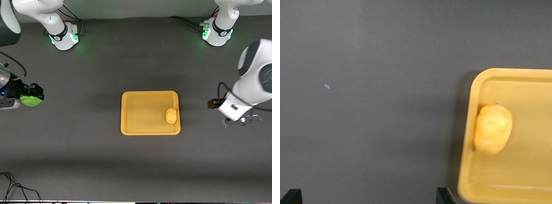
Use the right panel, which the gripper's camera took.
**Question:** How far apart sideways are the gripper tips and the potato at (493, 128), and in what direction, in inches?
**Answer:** Just about 7.7 in to the right.

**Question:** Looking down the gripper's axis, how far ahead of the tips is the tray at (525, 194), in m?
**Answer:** 0.281 m more.

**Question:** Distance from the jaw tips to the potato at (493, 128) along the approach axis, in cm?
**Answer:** 22.7 cm or so.

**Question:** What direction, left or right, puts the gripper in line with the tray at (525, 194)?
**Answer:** The tray at (525, 194)? right.

